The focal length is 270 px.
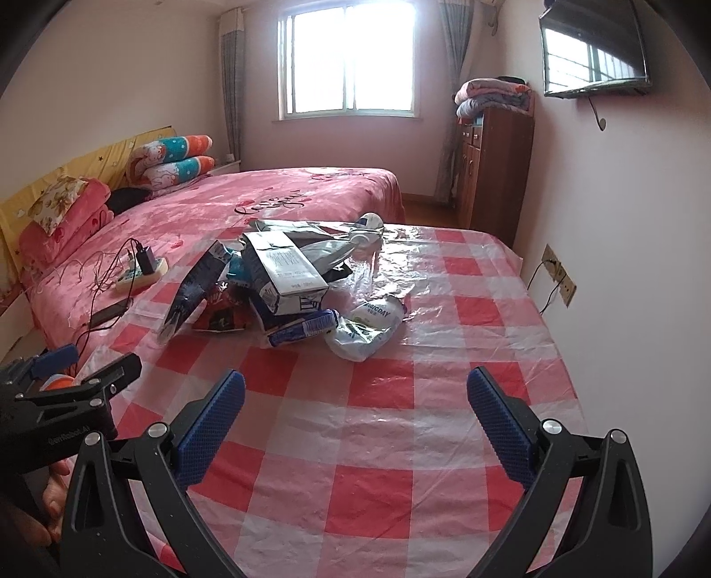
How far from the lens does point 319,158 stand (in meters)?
2.563

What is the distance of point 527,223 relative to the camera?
4.167 ft

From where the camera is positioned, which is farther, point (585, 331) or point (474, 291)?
point (585, 331)

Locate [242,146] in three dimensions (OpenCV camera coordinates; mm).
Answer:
(-1328, -1708, 2616)

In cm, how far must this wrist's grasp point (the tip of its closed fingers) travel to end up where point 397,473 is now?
10.6

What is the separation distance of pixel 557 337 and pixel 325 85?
2.884 m

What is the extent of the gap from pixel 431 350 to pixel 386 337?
49 millimetres

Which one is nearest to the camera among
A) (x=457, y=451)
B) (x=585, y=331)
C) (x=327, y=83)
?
(x=457, y=451)

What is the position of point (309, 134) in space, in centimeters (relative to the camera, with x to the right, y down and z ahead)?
(-49.7, -164.9, 244.1)

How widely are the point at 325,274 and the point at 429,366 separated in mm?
177

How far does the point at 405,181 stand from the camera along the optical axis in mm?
2506

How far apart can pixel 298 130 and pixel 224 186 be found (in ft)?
4.657

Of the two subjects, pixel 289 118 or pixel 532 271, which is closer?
pixel 532 271

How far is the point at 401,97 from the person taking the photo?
6.880ft

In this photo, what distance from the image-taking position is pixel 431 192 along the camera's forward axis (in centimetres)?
250.6

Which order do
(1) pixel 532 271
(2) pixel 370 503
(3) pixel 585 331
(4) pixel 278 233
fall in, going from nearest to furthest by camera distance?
(2) pixel 370 503 → (4) pixel 278 233 → (3) pixel 585 331 → (1) pixel 532 271

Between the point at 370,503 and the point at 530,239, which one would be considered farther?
the point at 530,239

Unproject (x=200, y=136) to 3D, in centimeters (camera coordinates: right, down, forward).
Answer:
(-133.1, -133.6, 175.1)

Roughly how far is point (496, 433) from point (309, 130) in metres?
2.962

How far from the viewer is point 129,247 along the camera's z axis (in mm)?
818

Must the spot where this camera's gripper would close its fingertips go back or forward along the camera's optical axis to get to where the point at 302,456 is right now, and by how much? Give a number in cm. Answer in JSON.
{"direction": "forward", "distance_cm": 5.2}

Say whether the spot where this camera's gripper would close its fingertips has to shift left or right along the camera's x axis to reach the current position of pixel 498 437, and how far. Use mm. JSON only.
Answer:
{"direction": "right", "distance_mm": 47}

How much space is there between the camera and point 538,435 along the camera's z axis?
6.0 centimetres

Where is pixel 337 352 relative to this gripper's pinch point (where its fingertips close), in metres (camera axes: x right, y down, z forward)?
(-0.022, 0.020, 0.136)

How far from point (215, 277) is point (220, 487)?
236mm

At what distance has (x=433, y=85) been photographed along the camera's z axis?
188.4 centimetres

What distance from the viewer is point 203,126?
2.242 metres
